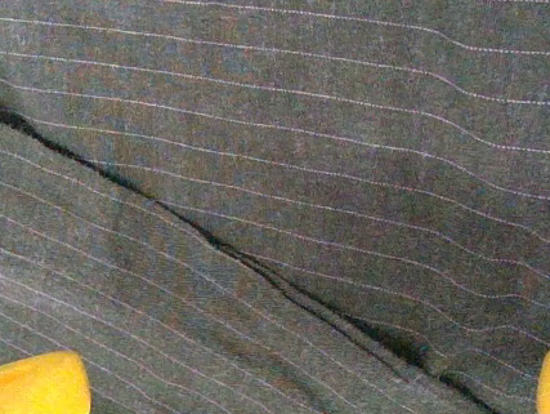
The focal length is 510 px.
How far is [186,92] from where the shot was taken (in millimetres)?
169

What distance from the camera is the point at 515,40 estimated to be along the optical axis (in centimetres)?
12.8

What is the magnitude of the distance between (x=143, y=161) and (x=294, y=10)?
7.6 cm

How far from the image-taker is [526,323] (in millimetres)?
151

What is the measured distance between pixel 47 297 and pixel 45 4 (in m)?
0.11

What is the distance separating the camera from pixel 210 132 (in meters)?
0.17

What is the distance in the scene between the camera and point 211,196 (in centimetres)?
17.7

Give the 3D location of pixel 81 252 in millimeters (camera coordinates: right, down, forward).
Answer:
(-71, 16, 193)

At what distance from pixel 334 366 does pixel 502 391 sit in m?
0.06

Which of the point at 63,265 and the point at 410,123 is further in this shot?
the point at 63,265

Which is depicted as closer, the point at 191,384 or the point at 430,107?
the point at 430,107

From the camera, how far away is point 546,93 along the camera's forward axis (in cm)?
12.9

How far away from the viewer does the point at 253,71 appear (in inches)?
6.21

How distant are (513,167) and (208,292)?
0.11 metres

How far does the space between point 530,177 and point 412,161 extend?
0.03m

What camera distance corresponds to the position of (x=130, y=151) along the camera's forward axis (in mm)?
183

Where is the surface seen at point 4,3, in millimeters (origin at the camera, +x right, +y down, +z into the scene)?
(-96, -72, 183)

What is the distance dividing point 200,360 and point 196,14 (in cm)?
12.1

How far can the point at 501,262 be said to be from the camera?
0.15 meters

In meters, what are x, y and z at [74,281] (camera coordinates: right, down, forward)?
(-0.075, 0.028, 0.196)

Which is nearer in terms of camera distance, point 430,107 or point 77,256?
point 430,107
